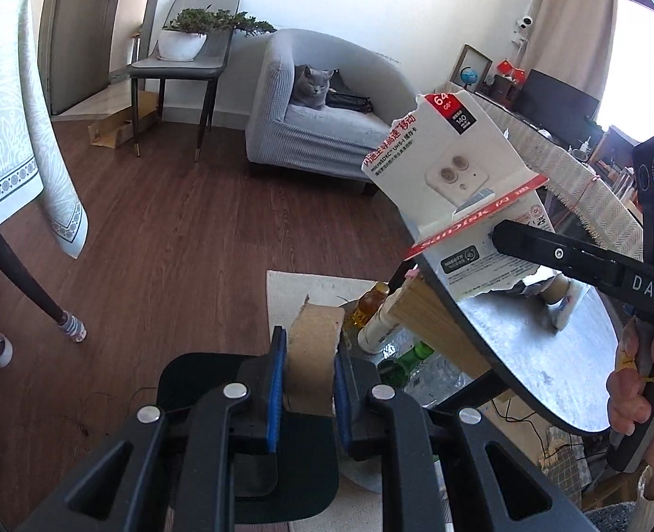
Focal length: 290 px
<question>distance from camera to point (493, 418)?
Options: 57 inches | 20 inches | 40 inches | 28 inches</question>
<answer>28 inches</answer>
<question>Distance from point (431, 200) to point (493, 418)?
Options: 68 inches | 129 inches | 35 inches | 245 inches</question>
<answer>35 inches</answer>
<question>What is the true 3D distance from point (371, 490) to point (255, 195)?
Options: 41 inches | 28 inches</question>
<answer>41 inches</answer>
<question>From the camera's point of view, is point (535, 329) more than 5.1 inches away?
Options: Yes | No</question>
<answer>Yes</answer>
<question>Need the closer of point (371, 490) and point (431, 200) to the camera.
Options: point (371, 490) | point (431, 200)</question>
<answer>point (431, 200)</answer>
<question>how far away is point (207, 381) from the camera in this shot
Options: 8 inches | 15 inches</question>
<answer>15 inches</answer>
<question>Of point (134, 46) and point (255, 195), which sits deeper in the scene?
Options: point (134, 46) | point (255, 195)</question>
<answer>point (134, 46)</answer>
